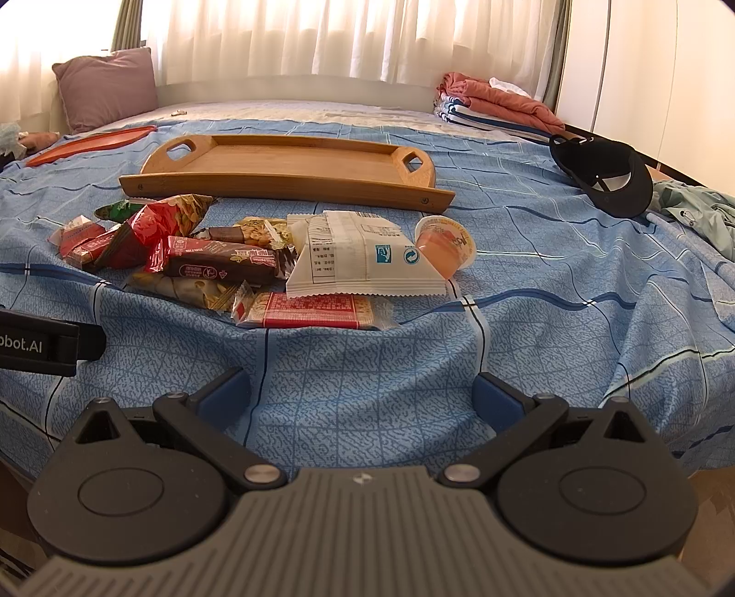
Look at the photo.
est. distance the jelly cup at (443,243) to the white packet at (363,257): 60 mm
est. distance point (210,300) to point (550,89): 1993 mm
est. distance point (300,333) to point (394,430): 61 mm
